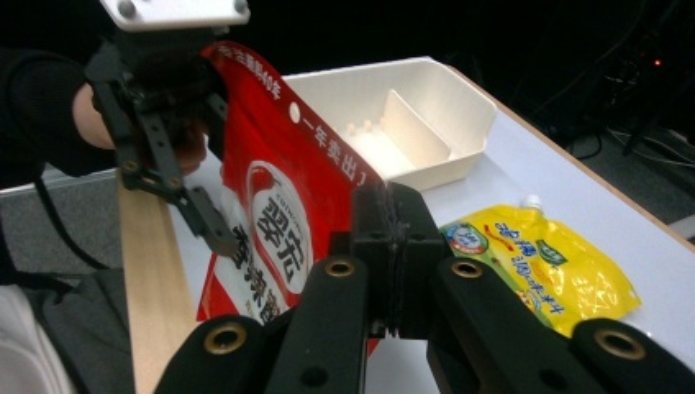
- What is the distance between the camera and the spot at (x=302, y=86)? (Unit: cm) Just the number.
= 38.9
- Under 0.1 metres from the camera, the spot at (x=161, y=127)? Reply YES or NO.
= NO
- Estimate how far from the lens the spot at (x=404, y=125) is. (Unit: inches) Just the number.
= 17.3
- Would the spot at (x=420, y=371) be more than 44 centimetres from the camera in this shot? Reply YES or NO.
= NO
